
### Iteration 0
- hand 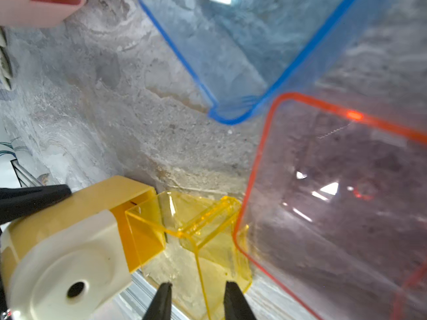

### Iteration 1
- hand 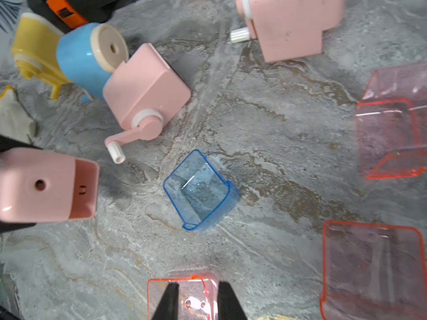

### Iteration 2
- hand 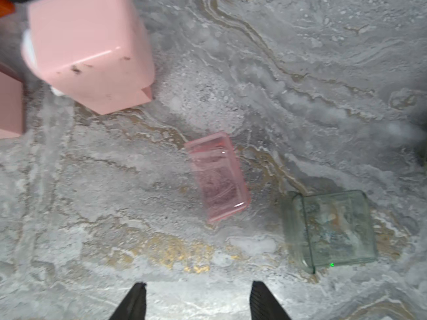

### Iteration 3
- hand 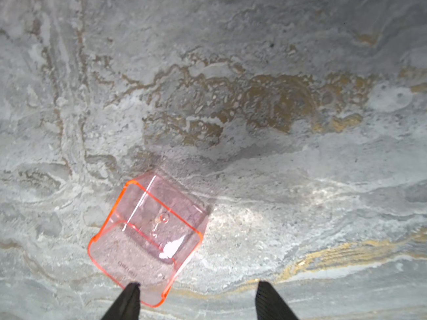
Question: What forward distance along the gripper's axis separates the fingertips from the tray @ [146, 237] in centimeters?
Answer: 6

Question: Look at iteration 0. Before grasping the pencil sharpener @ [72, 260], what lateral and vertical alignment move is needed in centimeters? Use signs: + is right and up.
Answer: -6, +0

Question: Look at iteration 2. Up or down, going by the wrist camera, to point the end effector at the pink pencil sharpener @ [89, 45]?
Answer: up

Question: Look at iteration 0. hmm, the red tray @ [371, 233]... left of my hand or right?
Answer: right

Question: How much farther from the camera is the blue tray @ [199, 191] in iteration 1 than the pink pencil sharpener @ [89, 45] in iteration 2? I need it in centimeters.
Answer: 9

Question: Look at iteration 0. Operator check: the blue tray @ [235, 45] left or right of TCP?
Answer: right

